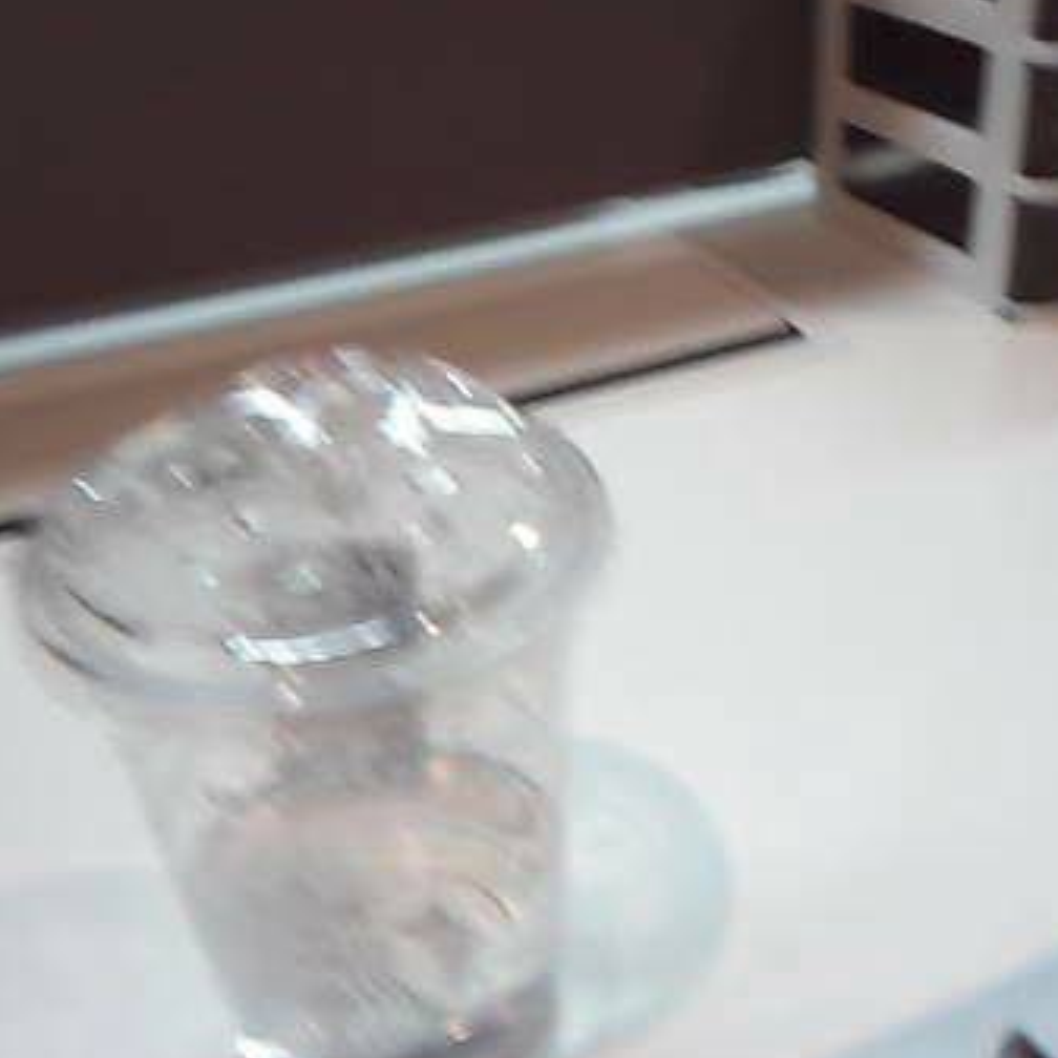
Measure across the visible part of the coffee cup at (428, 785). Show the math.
Actual span ≈ 13.8 cm
Edge pixels: (227, 386), (553, 1033)
Apparent span = sqrt((553 - 227)^2 + (1033 - 386)^2) = 724 px
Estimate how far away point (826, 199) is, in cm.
67.4
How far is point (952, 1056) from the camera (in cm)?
25.7
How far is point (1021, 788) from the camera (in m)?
0.345
